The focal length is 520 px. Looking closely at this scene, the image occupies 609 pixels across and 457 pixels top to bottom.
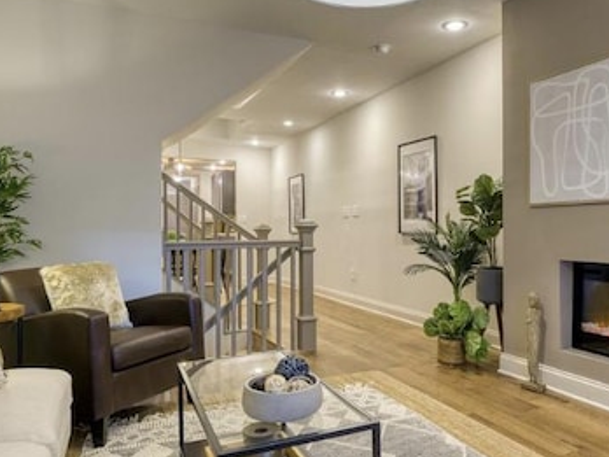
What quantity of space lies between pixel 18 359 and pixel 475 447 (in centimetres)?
213

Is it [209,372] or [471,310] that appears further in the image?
[471,310]

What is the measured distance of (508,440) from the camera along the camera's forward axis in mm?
2250

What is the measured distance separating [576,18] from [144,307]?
2821 millimetres

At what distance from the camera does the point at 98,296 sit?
275 centimetres

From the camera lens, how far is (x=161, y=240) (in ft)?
11.6

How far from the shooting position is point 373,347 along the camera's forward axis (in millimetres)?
3981

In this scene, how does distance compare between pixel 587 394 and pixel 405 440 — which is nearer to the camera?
pixel 405 440

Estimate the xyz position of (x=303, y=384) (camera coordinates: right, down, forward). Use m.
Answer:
(0.00, 0.46, 1.51)

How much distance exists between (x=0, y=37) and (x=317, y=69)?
2.48 m

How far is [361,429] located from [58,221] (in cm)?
264

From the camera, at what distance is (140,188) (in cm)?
352

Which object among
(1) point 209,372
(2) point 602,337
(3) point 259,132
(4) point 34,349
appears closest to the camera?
(1) point 209,372

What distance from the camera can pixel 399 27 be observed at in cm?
364

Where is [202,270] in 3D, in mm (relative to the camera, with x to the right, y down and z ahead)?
(-707, 293, 3575)

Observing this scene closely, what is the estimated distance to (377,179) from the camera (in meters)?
5.57

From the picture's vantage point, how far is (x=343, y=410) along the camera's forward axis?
61.2 inches

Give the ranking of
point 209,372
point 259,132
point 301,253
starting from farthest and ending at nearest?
point 259,132
point 301,253
point 209,372

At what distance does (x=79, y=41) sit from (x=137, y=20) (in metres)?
0.41

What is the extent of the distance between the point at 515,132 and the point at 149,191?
239cm

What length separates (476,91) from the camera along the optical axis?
413cm

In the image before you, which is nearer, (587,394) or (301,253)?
(587,394)

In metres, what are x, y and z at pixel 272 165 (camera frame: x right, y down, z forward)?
(-0.53, -1.02, 8.51)
